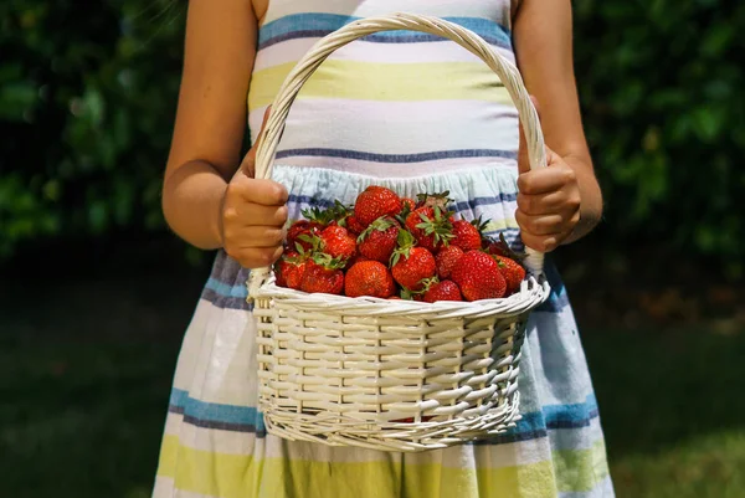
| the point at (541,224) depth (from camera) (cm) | 119.8 |
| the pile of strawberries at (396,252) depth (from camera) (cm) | 117.6 |
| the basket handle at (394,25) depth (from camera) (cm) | 116.7 |
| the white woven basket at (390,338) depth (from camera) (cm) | 112.1 |
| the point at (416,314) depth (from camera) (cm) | 110.1 |
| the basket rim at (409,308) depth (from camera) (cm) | 109.8 |
